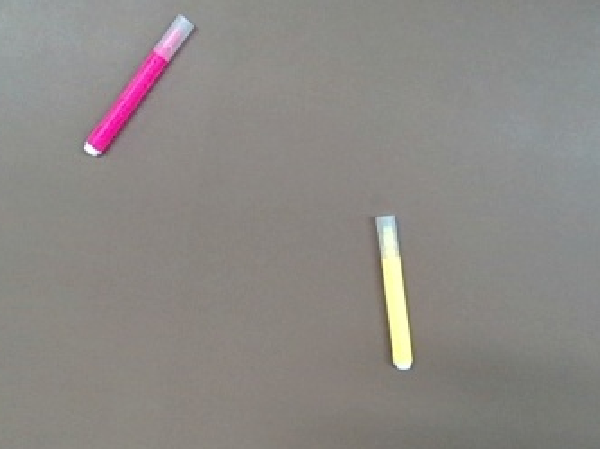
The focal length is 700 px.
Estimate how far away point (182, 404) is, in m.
0.609
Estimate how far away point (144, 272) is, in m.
0.591
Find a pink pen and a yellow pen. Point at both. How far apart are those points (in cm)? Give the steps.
Pink pen: pixel (182, 27), depth ~ 55.5 cm
Yellow pen: pixel (385, 225), depth ~ 57.8 cm
Offset in the image plane ~ 22.9 cm
Depth offset = 57.8 - 55.5 = 2.3 cm
Total distance = sqrt(offset in the image plane**2 + depth offset**2) = sqrt(22.9**2 + 2.3**2) = 23.0 cm
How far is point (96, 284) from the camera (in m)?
0.594
